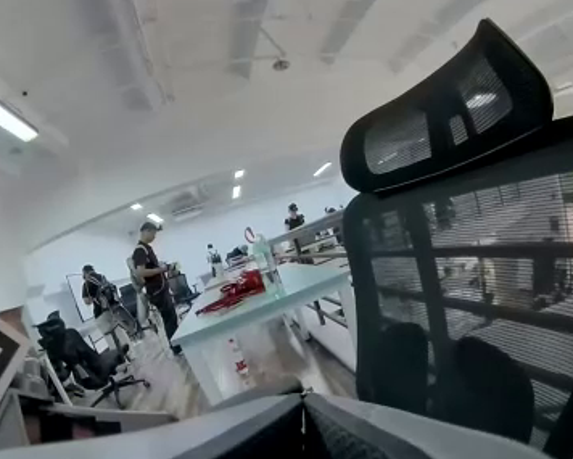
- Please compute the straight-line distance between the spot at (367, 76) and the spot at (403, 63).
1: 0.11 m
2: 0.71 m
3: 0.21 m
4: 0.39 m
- 2
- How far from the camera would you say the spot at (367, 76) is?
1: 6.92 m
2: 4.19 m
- 2
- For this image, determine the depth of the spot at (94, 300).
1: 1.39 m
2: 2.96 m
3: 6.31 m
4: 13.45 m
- 2
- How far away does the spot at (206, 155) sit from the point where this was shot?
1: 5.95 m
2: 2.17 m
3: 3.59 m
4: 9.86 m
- 3
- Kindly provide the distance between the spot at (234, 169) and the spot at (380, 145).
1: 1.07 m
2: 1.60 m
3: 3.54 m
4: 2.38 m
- 3
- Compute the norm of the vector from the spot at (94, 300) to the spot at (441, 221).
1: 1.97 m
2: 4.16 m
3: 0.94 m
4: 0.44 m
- 2
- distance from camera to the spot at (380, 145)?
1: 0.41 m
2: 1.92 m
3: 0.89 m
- 1
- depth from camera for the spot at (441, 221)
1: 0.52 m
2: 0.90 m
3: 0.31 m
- 3
